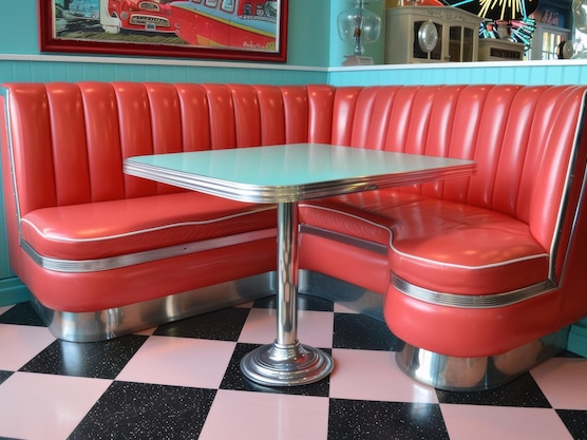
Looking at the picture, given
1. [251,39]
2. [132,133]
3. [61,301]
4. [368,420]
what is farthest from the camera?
[251,39]

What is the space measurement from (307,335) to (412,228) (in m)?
0.67

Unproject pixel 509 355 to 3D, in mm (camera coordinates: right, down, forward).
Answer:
(782, 490, 2253)

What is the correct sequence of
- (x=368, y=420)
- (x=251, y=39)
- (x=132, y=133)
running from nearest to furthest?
1. (x=368, y=420)
2. (x=132, y=133)
3. (x=251, y=39)

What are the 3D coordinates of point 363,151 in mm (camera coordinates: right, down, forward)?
(310, -303, 2745)

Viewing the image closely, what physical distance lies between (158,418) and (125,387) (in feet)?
0.87

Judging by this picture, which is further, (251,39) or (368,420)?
(251,39)

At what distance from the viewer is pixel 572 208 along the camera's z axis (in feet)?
7.40

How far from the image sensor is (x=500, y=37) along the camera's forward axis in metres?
7.34

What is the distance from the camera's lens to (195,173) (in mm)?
1954

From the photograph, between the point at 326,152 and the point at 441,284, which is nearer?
the point at 441,284

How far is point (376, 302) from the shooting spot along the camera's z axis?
283 centimetres

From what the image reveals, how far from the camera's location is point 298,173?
1.98 m

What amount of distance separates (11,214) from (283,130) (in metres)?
1.46

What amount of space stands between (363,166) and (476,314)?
64 cm

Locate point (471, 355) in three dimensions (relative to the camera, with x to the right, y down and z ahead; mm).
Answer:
(607, 461, 2120)

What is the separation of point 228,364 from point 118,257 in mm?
612

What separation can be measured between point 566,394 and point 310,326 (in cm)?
106

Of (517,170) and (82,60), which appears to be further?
(82,60)

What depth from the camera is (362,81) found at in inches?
149

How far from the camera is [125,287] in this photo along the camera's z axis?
2524 millimetres

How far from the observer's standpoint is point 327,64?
13.6 ft

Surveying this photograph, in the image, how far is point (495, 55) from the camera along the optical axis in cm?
688
